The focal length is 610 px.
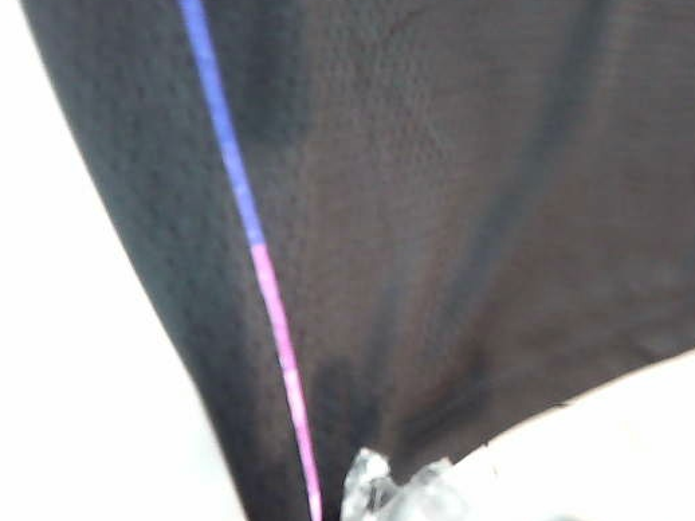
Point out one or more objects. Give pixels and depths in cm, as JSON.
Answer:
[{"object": "blue-to-pink piping", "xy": [250, 227], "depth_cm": 13.1}]

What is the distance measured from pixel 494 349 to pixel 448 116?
7.8 centimetres

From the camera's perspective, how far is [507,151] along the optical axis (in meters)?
0.181

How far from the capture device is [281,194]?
13.6 centimetres

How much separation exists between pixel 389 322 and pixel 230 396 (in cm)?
5.0

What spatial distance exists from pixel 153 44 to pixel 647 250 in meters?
0.183

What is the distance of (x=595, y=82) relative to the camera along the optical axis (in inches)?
7.39

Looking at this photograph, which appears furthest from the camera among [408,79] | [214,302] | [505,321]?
[505,321]

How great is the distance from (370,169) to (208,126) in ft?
0.149

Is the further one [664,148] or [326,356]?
[664,148]

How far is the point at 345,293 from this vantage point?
15.1 centimetres

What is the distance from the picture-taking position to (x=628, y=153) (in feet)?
0.673

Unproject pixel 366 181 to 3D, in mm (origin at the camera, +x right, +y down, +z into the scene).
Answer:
(5, -20, 153)

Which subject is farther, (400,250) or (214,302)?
(400,250)

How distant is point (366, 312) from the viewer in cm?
15.6

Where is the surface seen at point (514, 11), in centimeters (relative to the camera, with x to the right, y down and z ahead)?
(4.6, -6.8, 16.9)

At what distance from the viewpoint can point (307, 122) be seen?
13.9 cm

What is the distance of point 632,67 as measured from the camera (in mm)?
194
